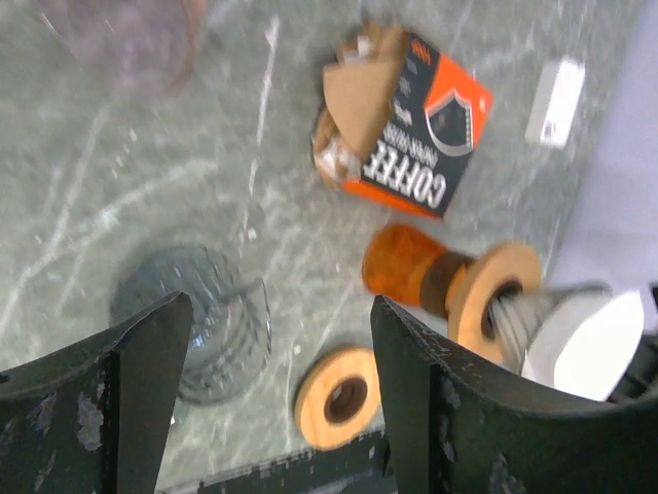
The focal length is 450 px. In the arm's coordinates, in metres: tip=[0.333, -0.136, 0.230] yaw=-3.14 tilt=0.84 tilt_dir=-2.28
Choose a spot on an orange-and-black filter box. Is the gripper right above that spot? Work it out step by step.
Orange-and-black filter box: at (406, 105)
Where the gripper would land: (114, 202)
Gap right in the image ≈ 0.226 m
Gap up in the image ≈ 0.071 m
Image right, in the arm's axes = (cos(yaw), sin(yaw)) = (cos(-3.14), sin(-3.14)) = (-1.000, -0.002)
Image up, in the arm's axes = (-sin(yaw), cos(yaw)) = (0.002, -1.000)
Move = gap right × image right + gap up × image up = 0.226 × (-1.000, -0.002) + 0.071 × (0.002, -1.000) = (-0.226, -0.071) m
New position = tip + move = (0.333, -0.136) + (-0.226, -0.071) = (0.107, -0.207) m
Length of the move = √((-0.226)² + (-0.071)²) = 0.237 m
Lined up (within 0.02 m)? 0.237 ≥ 0.02, so no
